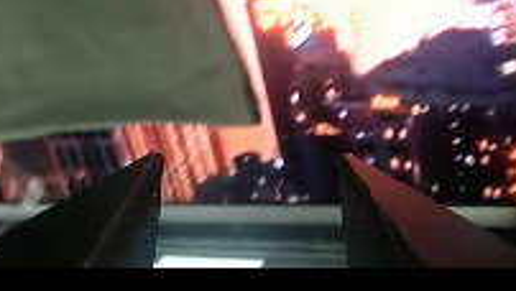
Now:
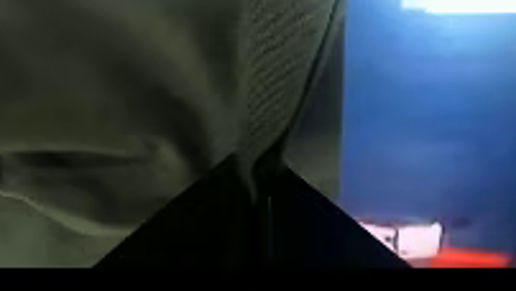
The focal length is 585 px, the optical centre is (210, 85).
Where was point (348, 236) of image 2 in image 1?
on the gripper
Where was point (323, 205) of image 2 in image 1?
on the gripper
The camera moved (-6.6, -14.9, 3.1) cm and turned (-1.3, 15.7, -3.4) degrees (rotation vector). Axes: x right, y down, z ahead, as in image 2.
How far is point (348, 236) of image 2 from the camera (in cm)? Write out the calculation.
Same point in image 1: it moves with the camera, so can't triangulate
Depth by eye: about 11.4 cm
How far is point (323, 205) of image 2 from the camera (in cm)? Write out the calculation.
Same point in image 1: it moves with the camera, so can't triangulate
Depth by eye: about 13.1 cm
